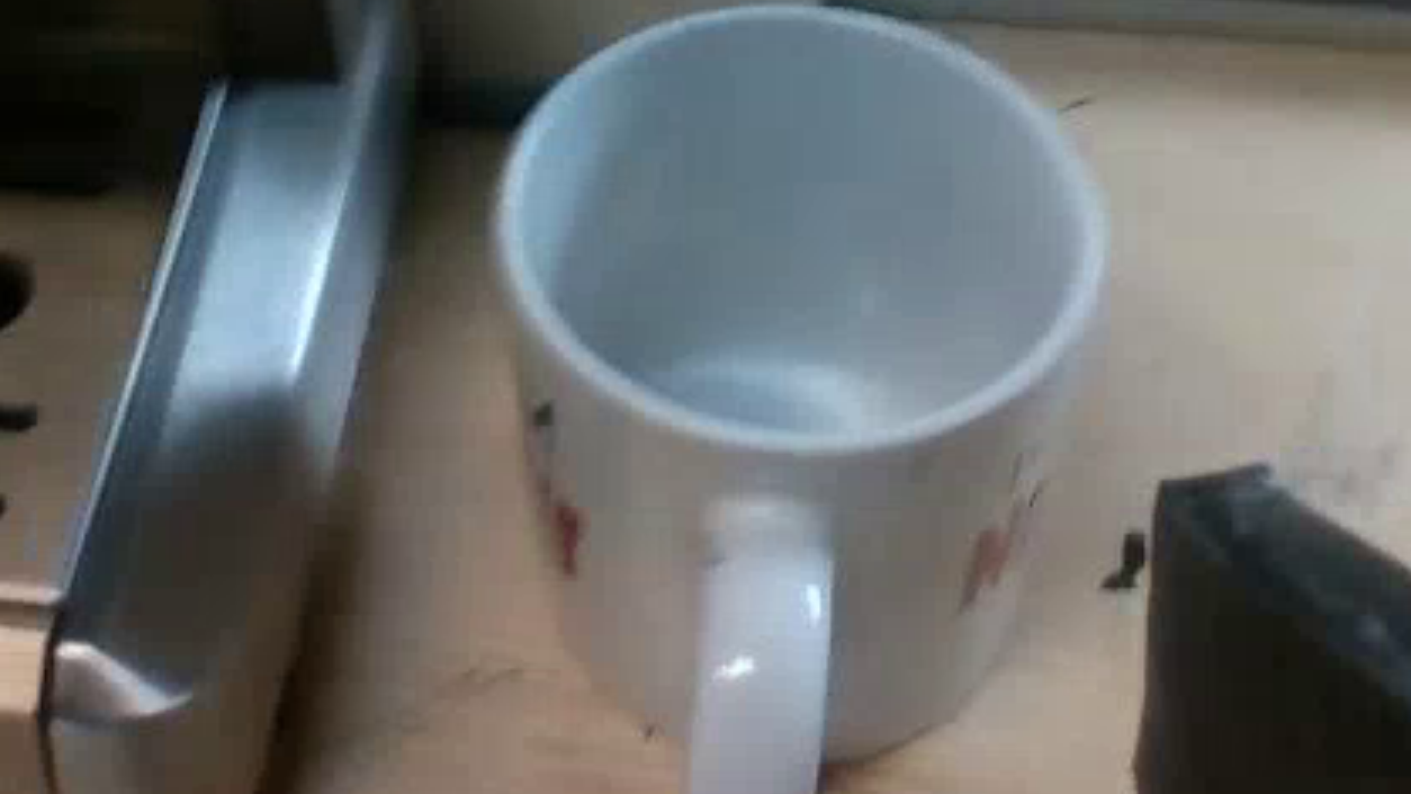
### How wide should I open the fingers to get around the mug at column 801, row 241? In cm, please.
Just about 7.4cm.

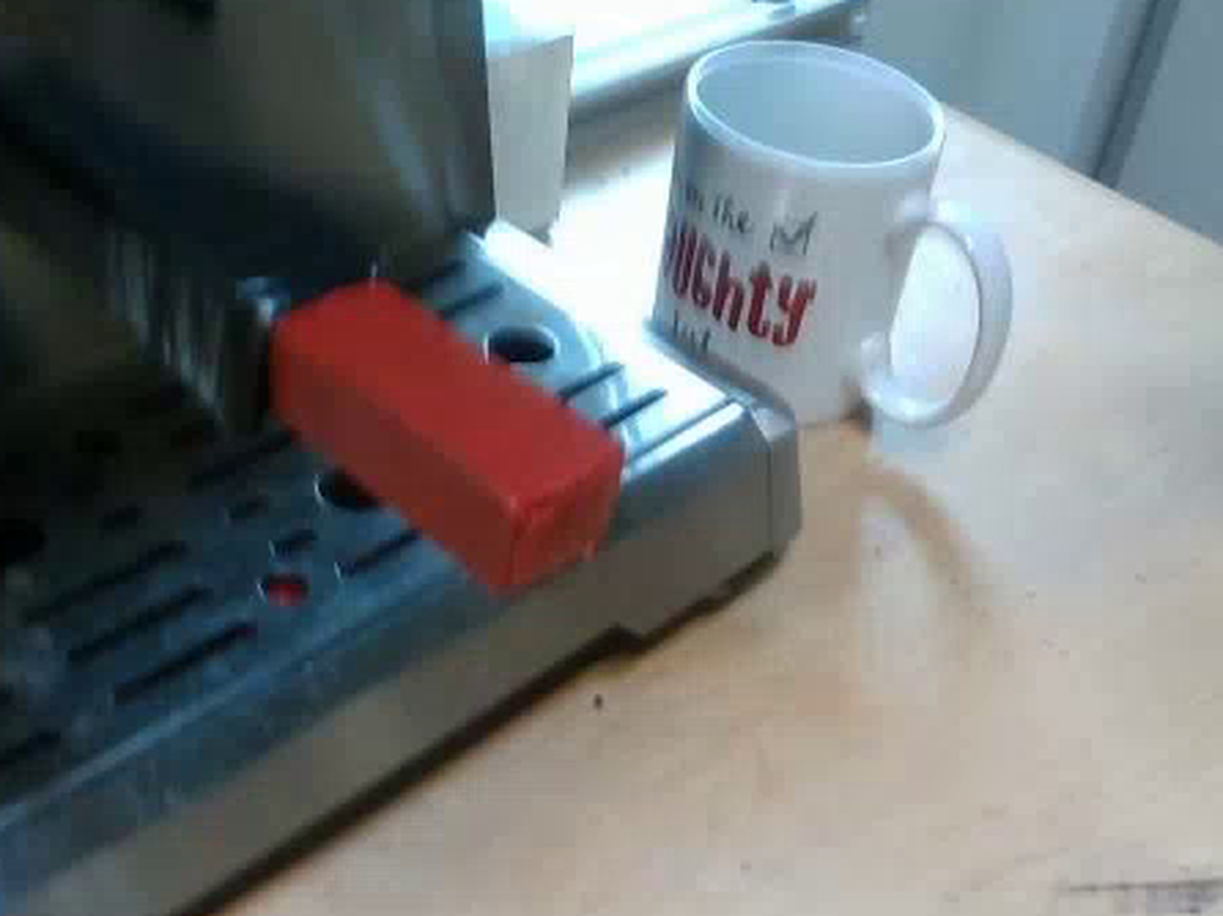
### How wide should I open the fingers to get around the white mug at column 807, row 270? In cm, please.
Just about 10.4cm.

